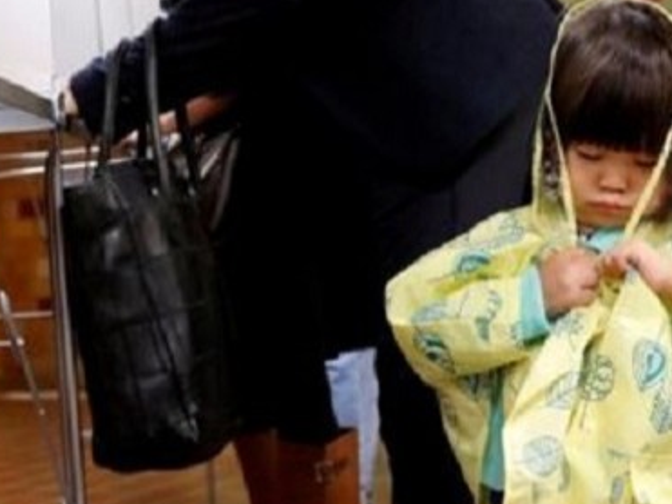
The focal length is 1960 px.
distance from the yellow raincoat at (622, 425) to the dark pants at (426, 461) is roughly 0.40 meters
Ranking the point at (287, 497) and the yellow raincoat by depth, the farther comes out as the point at (287, 497).
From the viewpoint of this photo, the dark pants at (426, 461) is 2.44 meters away.
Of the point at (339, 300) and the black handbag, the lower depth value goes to the black handbag.
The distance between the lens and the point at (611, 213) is 2.17 meters.
